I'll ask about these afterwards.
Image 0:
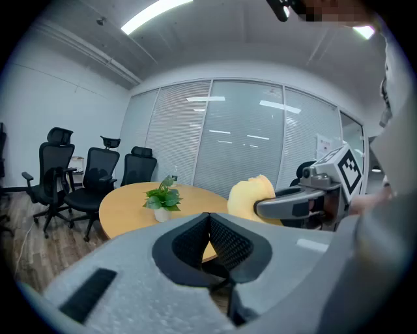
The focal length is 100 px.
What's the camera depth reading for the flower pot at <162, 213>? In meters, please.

around 0.44 m

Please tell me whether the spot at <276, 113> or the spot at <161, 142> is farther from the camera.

the spot at <161, 142>

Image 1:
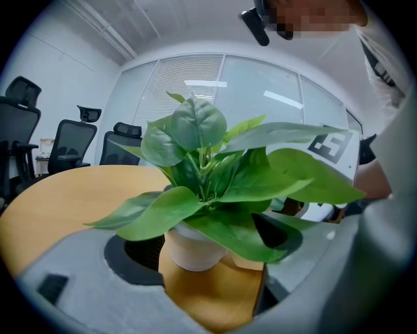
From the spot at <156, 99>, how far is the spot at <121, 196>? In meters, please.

around 1.44 m

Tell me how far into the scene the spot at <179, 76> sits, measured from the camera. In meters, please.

around 1.08 m

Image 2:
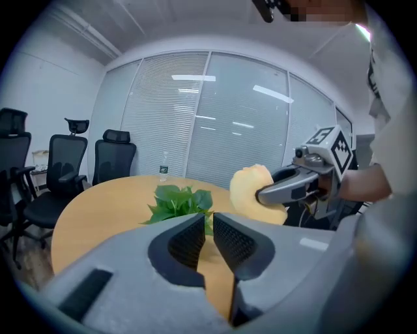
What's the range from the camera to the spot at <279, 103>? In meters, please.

around 0.96 m

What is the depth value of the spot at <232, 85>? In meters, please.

around 0.98 m

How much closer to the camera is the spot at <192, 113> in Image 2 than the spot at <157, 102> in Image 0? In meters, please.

0.61 m

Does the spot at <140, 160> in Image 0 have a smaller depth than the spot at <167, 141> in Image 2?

no

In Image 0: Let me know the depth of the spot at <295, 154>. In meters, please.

around 1.05 m

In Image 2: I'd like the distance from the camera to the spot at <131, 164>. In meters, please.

around 1.06 m

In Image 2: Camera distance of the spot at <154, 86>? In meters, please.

around 1.03 m

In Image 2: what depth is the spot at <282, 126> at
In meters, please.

around 0.99 m

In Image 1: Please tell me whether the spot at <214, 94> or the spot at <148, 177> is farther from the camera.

the spot at <214, 94>

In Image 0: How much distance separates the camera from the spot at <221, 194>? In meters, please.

around 1.28 m

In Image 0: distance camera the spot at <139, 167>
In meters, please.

around 1.41 m

